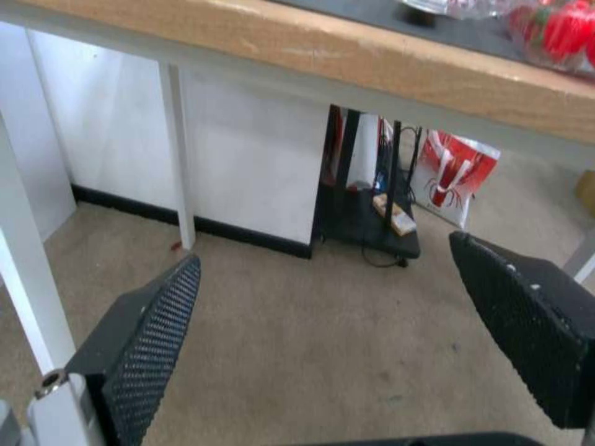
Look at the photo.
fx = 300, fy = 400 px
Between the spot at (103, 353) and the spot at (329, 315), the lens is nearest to the spot at (103, 353).
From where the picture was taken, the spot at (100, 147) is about 1001 mm away.
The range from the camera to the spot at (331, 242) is 1191 mm.
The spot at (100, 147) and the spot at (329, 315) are 870 mm apart.
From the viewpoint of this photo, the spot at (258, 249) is 1103 mm away.
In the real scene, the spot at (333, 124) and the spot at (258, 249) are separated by 458 mm, point to point.
